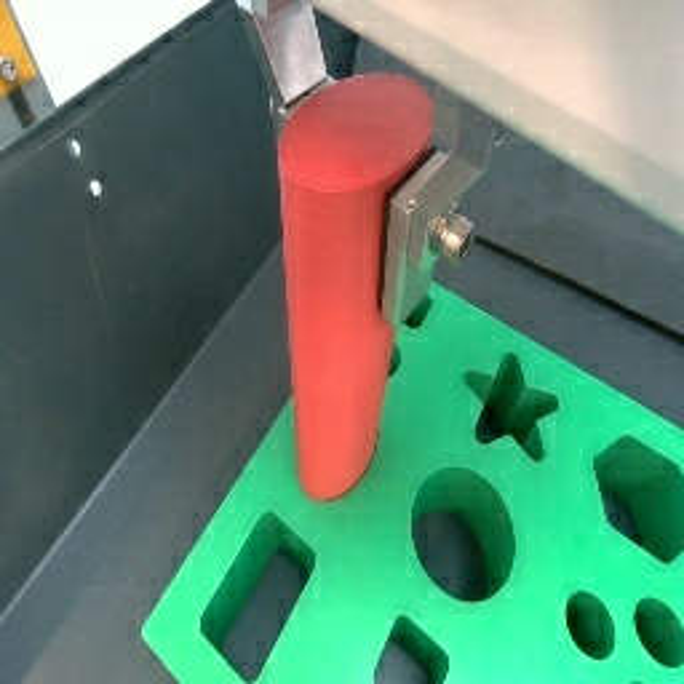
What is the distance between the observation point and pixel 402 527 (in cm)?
21.5

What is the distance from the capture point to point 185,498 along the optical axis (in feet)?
0.898

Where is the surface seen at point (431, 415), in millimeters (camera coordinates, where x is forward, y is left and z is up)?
(245, -57, -33)

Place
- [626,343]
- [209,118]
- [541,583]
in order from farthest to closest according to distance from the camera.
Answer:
[626,343], [209,118], [541,583]

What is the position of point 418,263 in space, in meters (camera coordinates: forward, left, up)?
(0.112, -0.022, 0.016)

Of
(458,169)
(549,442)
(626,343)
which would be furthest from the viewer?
(626,343)

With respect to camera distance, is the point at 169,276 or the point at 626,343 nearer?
the point at 169,276

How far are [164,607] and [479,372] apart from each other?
0.655 feet

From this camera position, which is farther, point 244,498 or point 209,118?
point 209,118

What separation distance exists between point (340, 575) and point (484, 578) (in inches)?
3.87

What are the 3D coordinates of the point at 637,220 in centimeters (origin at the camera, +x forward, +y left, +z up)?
(32.9, -24.1, 7.3)

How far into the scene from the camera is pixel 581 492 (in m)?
0.222

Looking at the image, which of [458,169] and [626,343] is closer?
[458,169]

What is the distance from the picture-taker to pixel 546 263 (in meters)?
0.359

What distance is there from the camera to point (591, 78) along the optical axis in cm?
6.5

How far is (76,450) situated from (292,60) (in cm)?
23.6

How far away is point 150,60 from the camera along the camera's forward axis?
259 millimetres

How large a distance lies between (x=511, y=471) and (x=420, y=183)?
0.547ft

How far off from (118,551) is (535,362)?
27.6cm

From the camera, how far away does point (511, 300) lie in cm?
35.1

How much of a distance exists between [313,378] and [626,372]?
0.934ft

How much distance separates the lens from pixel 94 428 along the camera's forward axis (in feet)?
0.883

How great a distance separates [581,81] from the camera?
0.216 feet
